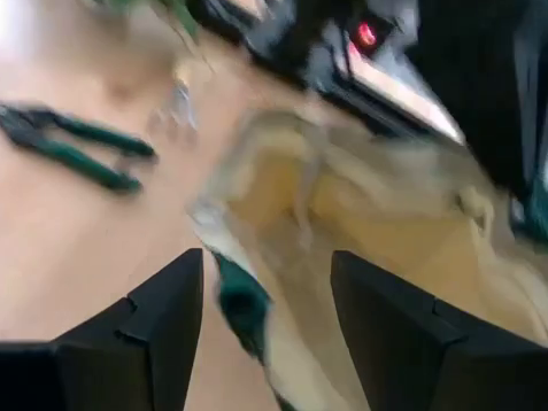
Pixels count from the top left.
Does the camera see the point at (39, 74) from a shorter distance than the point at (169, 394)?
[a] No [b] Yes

[a] No

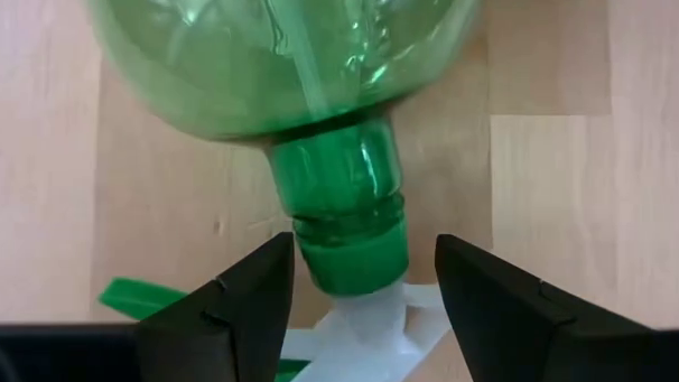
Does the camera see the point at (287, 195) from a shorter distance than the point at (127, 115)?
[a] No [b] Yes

[b] Yes

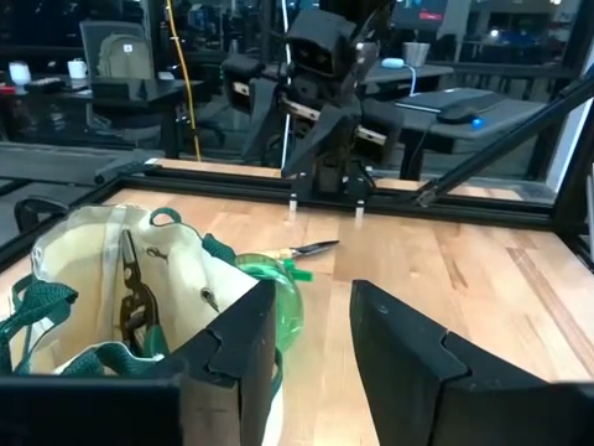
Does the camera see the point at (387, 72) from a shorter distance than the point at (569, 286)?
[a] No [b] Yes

[a] No

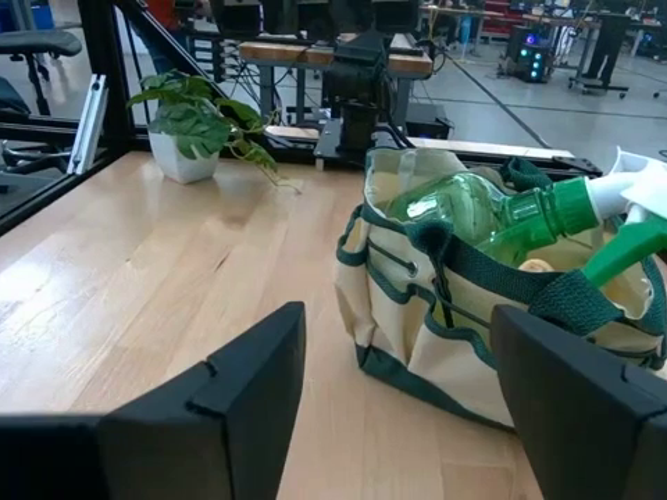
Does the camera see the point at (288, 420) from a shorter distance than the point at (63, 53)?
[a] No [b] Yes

[b] Yes

